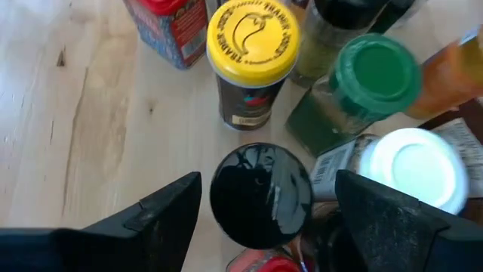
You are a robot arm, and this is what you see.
Q: Robot: what's my move to the black-lidded jar at (259,198) in my own frame, on all axes? Use inches. Digits only. Count left and down and forward as positive.
A: +0.1, +0.1, -0.3
Q: Could you work out how far sideways the hand needs to shift to line up with the yellow-lidded jar at (253,30)? Use inches. Digits only. Count left as positive.
A: +0.2
Q: What planar nudge makes the fingers point straight at the green-lidded jar at (375,72)? Use inches. Digits only. Count left and down as positive.
A: -2.2, -1.8
Q: the move, not forward, that aims the claw at the white-lidded jar at (415,166)? Use inches. Digits only. Count left and down as positive.
A: -2.8, -0.2
Q: Compute the up-down displacement of the yellow-lidded jar at (253,30) from the gripper's pointing axis in the gripper frame. Use inches. Digits only. Use signs: + is down.
A: -2.5
